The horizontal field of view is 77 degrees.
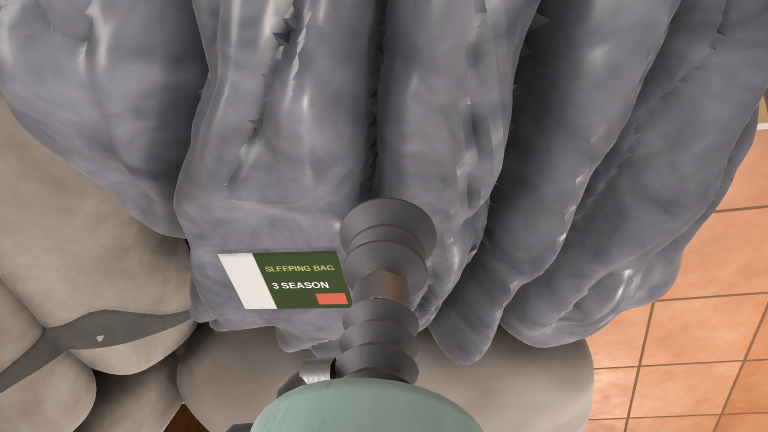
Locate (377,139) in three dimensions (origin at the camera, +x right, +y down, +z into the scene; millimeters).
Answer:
(-5, -54, 342)

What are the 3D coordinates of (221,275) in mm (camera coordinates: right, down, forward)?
(-137, 50, 411)

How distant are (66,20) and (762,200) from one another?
4.545 feet

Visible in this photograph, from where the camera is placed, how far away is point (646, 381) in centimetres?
159.7

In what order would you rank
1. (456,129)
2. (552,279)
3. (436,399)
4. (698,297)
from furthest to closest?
1. (698,297)
2. (552,279)
3. (456,129)
4. (436,399)

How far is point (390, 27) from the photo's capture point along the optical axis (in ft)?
0.868

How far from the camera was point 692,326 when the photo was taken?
56.10 inches

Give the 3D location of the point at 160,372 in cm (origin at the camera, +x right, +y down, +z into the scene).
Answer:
(-30.8, 21.6, 67.1)

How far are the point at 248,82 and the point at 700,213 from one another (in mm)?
301

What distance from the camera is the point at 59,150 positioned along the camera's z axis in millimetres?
341

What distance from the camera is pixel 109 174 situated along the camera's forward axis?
36.6 centimetres

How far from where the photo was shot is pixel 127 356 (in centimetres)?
55.0

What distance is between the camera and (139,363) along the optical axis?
57.4 cm

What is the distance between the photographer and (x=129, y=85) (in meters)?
0.294

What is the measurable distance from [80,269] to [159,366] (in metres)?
0.260

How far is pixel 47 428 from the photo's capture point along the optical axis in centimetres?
51.3

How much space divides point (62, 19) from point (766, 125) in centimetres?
107.2

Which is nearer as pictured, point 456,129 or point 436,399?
point 436,399

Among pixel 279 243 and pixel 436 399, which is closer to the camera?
pixel 436 399

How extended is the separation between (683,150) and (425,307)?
0.216 metres

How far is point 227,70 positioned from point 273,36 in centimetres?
3.2

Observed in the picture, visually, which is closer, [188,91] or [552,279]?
[188,91]

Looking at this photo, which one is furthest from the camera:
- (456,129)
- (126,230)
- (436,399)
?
(126,230)
